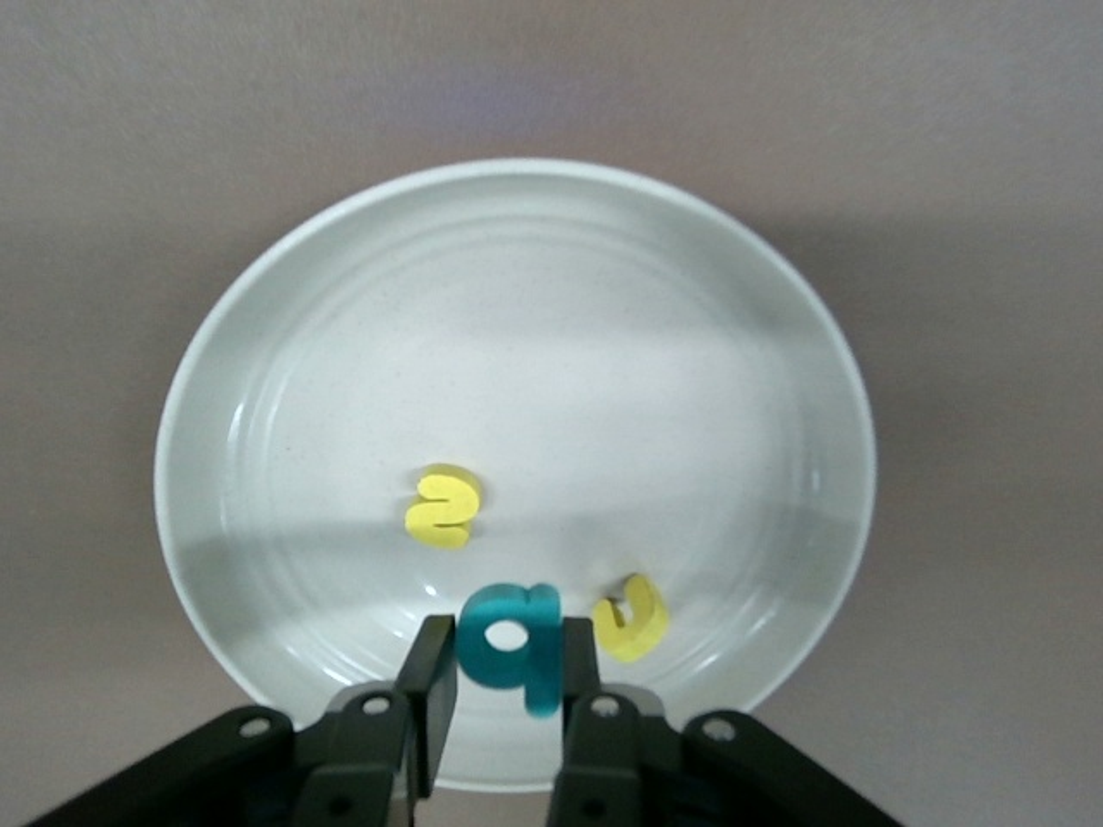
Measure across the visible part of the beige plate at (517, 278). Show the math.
Physical size ~ 19.0 cm
Opposite edges: (158, 438), (874, 445)
Apparent size = sqrt((874 - 158)**2 + (445 - 438)**2) = 716 px
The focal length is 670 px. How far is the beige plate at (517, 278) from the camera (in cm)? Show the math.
Depth = focal length * physical size / apparent size = 670 * 19.0 / 716 = 17.8 cm
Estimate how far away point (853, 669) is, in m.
0.250
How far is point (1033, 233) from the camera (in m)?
0.194
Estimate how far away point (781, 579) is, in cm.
21.4
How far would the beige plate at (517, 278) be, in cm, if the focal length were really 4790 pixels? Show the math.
Depth = focal length * physical size / apparent size = 4790 * 19.0 / 716 = 127.1 cm
